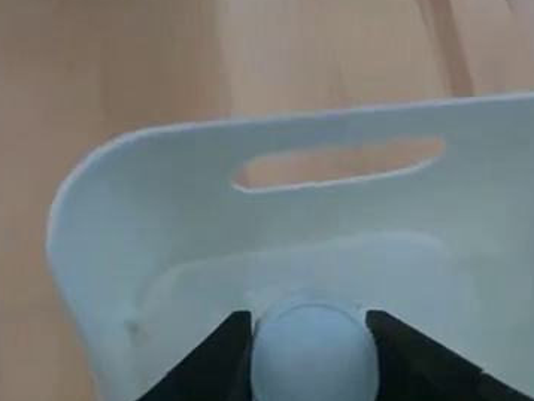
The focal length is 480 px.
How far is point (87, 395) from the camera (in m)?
0.150
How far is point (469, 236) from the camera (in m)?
0.182
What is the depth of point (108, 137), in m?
0.174
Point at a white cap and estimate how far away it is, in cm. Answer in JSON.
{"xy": [309, 361], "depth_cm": 9.1}
